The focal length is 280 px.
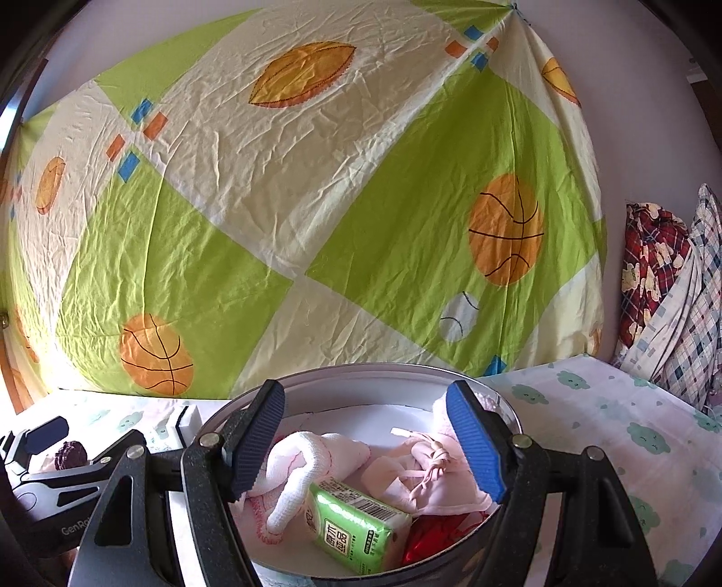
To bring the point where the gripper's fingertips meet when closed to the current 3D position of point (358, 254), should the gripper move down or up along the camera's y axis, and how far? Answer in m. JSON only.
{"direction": "up", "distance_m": 0.107}

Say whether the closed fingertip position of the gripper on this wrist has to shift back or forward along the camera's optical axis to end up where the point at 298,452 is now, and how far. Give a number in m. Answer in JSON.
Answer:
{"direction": "forward", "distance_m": 0.044}

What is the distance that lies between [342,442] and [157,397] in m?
0.38

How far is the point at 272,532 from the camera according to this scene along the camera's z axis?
127mm

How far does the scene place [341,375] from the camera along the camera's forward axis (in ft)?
1.08

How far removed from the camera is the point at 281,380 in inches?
11.81

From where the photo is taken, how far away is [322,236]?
321 mm

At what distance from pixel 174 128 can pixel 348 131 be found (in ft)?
0.83

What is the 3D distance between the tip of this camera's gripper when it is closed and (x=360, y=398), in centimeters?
22.2

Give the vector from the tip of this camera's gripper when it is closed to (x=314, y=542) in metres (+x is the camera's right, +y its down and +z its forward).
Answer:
(-0.034, 0.116, 0.004)

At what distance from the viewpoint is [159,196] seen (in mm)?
276

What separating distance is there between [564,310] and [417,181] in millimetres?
313

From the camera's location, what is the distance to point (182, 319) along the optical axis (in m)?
0.32

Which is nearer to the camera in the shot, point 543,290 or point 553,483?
point 553,483

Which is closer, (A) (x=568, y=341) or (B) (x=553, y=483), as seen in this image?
(B) (x=553, y=483)

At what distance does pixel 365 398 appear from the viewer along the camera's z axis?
0.34 meters

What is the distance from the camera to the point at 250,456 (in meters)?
0.08

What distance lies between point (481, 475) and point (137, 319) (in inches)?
17.29

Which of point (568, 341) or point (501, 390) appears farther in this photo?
point (568, 341)

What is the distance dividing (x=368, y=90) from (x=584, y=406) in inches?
19.67

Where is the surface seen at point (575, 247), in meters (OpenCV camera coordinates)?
(0.334, -0.100, 0.337)

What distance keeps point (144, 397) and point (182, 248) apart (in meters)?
0.28

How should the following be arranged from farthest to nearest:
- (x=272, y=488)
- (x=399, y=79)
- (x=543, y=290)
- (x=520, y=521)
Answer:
(x=543, y=290) > (x=399, y=79) > (x=272, y=488) > (x=520, y=521)

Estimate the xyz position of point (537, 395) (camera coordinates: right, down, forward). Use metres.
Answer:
(0.235, 0.114, 0.311)

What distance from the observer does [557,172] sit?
32.2cm

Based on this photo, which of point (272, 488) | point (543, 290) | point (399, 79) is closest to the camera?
point (272, 488)

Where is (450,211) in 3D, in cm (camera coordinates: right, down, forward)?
(11.7, -13.5, 34.7)
